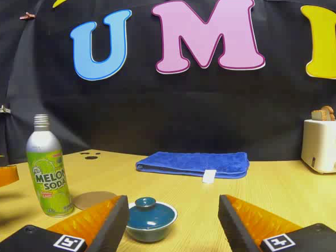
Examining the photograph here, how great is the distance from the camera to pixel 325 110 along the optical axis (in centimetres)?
37.9

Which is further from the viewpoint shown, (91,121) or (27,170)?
(91,121)

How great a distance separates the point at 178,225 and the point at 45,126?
278mm

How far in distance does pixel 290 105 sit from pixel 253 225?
1.753 feet

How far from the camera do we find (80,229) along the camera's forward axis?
0.278ft

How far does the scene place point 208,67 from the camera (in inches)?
21.21

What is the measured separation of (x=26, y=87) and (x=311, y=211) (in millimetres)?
1276

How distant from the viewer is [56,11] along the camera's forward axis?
68.7 centimetres

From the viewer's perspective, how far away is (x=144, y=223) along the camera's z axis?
18.0cm

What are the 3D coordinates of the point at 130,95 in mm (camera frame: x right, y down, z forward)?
(-141, -130, 665)

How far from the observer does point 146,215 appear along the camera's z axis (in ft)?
0.625

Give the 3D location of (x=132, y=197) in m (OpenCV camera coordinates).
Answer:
(-0.078, 0.177, 0.360)

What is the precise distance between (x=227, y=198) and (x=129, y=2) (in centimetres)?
78.5

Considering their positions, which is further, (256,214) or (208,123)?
(208,123)

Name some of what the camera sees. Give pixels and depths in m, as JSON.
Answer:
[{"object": "coaster", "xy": [93, 199], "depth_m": 0.322}, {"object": "teacup", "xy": [150, 220], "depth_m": 0.186}]

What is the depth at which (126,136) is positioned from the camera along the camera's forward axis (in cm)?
72.7

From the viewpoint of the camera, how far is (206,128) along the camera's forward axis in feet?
1.987

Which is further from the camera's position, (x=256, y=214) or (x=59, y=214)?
(x=59, y=214)
